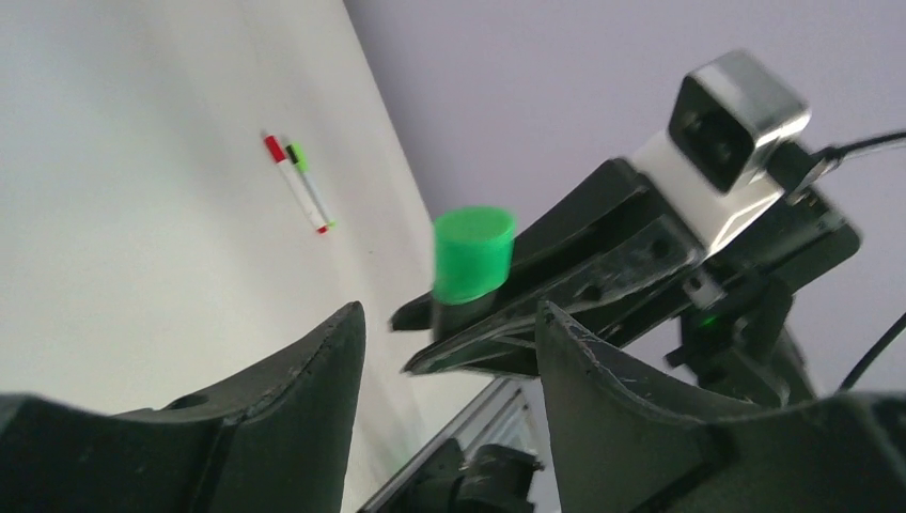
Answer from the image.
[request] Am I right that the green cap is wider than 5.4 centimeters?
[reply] no
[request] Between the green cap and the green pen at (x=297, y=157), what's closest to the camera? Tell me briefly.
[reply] The green cap, by the look of it.
